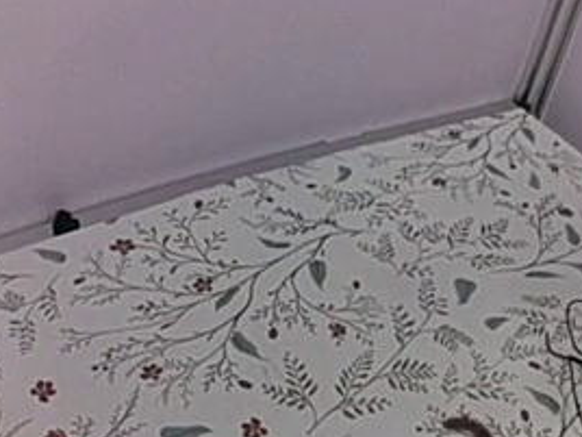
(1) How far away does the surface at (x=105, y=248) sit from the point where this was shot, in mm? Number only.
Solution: 572
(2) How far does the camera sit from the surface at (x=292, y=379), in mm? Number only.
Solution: 494
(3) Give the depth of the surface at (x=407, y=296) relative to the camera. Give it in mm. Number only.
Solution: 566
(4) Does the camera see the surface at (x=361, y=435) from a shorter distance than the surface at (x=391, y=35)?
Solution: yes
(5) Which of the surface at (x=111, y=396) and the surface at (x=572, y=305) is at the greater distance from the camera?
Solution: surface at (x=572, y=305)
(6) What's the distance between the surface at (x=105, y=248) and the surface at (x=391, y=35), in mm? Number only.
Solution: 336
